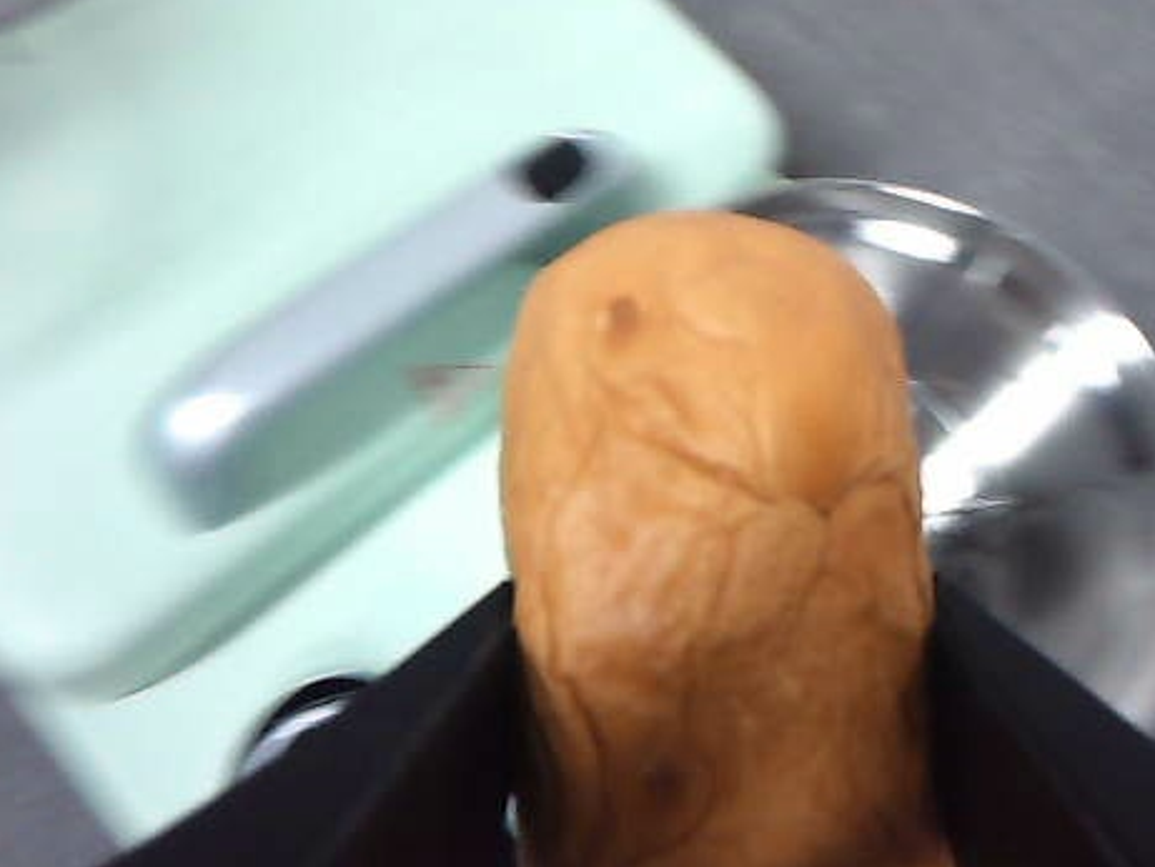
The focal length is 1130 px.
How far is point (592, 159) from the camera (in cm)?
28.9
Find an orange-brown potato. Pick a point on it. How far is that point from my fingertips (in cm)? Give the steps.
Where the fingertips would meet: at (725, 618), depth ≈ 12.3 cm
Orange-brown potato: at (710, 474), depth ≈ 9.9 cm
Forward = object depth - fingertip depth = 9.9 - 12.3 = -2.4 cm
Right of the fingertips ≈ -0.2 cm
Down from the fingertips ≈ -1.8 cm
Straight-line distance = √(forward² + right² + down²) = √((-2.4)² + (-0.2)² + (-1.8)²) = 3.0 cm
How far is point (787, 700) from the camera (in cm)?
9.6
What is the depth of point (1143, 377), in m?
0.265
